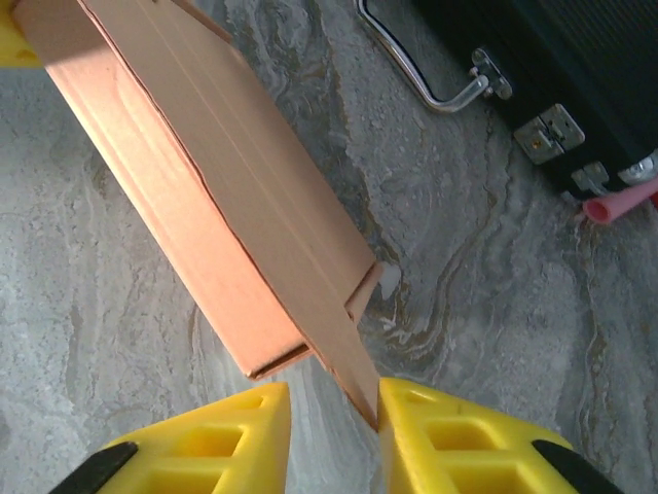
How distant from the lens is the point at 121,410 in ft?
0.655

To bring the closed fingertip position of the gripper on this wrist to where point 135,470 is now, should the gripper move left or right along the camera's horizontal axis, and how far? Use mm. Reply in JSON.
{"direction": "left", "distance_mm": 29}

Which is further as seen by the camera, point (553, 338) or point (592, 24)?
point (553, 338)

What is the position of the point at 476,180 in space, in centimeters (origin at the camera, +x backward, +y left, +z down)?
(-26.4, -9.6, -4.4)

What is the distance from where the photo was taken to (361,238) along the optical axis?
0.235 metres

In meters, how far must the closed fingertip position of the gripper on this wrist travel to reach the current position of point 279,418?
0.018

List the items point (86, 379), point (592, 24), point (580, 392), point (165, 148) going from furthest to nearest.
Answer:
1. point (580, 392)
2. point (592, 24)
3. point (86, 379)
4. point (165, 148)

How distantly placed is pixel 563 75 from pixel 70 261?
0.917 ft

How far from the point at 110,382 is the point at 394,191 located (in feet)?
0.618

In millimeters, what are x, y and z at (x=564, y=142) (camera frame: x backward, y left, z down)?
(-234, -138, -62)

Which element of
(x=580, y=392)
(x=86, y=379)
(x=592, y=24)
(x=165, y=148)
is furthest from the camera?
(x=580, y=392)

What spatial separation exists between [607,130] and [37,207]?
305 mm

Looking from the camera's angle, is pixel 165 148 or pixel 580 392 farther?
pixel 580 392

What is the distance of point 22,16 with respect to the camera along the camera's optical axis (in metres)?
0.130

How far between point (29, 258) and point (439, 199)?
231mm

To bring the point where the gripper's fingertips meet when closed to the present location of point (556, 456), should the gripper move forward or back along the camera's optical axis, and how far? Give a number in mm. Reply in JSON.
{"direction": "back", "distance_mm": 34}

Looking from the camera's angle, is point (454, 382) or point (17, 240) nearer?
point (17, 240)

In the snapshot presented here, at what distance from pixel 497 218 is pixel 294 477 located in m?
0.197

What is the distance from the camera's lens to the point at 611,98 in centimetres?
21.5

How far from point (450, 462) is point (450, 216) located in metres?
0.212

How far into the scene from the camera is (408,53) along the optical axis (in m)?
0.267

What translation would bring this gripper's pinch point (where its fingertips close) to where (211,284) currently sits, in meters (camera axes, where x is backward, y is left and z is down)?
(-0.037, 0.040, -0.023)

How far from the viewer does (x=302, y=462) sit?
0.701ft

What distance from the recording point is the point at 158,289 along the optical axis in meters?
0.212

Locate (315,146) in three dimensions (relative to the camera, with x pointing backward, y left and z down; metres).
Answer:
(-0.243, 0.009, -0.061)

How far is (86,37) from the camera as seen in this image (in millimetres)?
126

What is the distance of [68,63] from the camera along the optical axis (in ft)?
0.421
